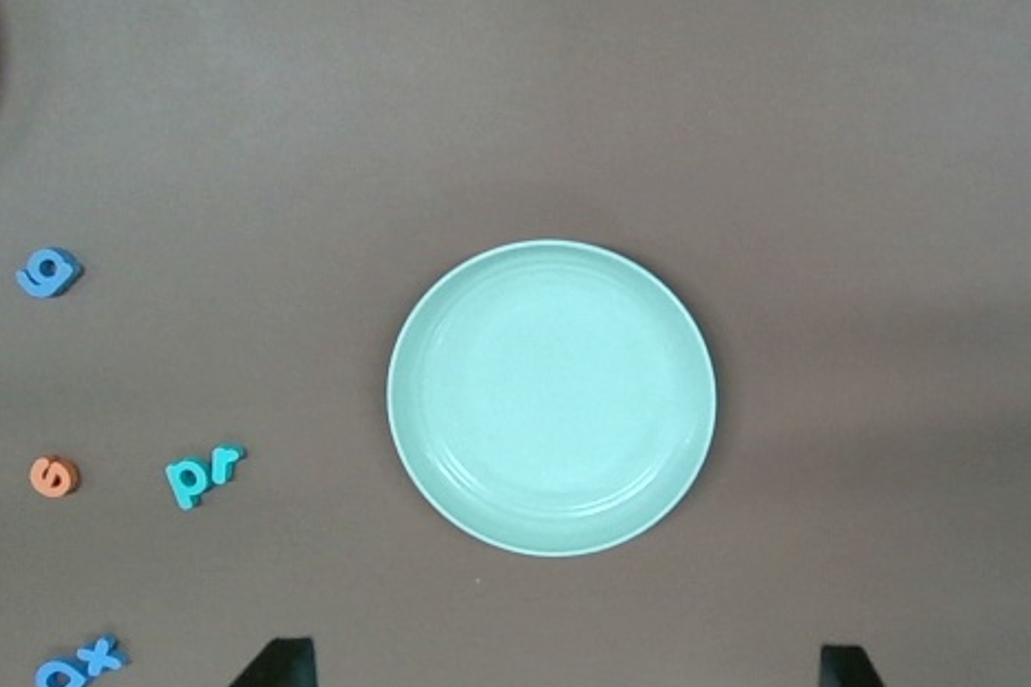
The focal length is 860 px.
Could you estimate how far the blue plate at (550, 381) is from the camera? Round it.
The blue plate at (550, 381) sits about 53 centimeters away.
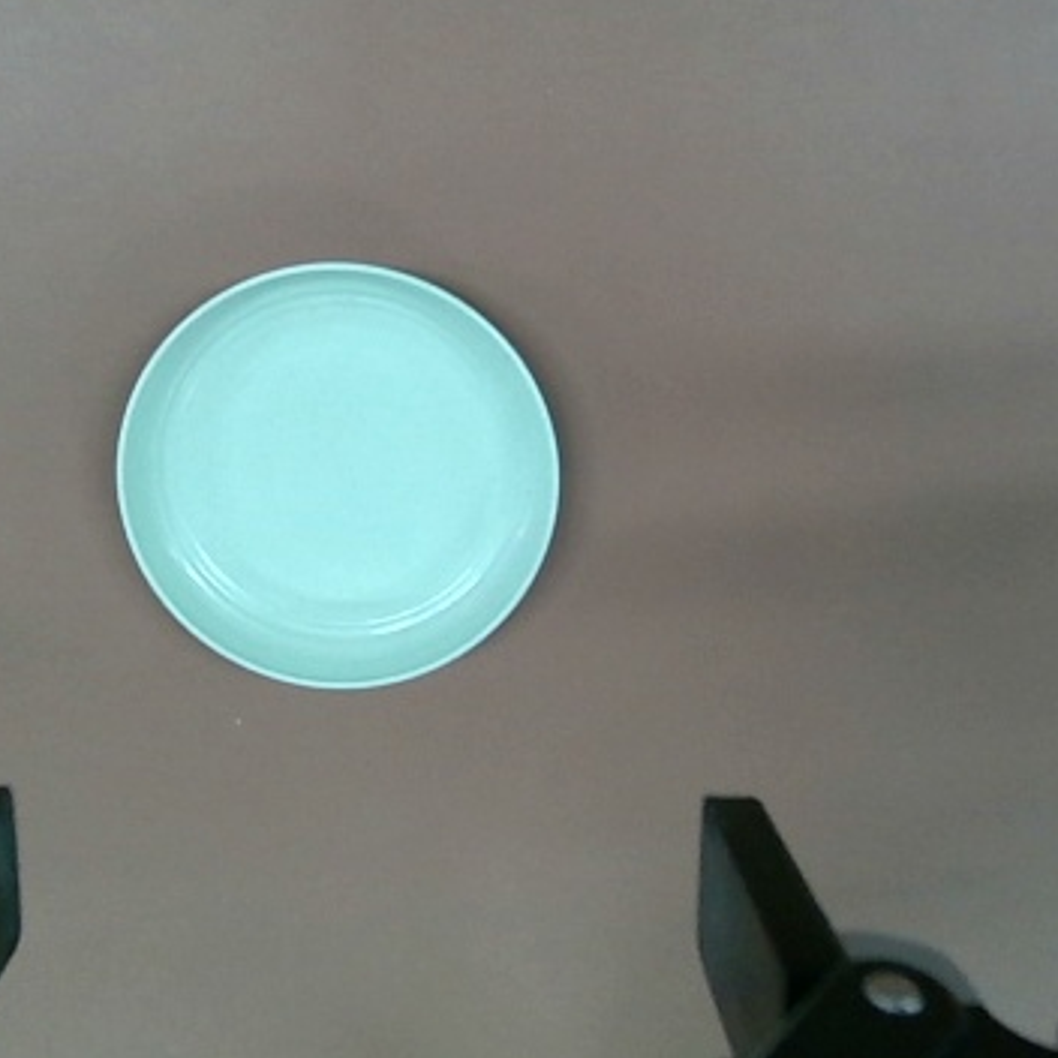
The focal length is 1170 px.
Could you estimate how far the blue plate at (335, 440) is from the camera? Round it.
The blue plate at (335, 440) sits about 54 centimeters away.
